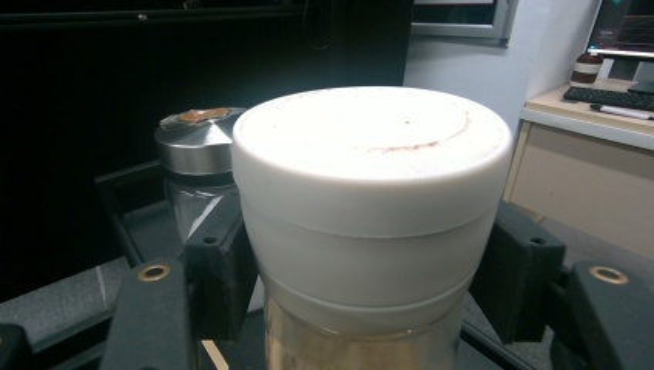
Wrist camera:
To grasp the white-lidded cylindrical jar, the gripper must open about 5.2cm.
In this image, the depth of the white-lidded cylindrical jar is roughly 5.8cm.
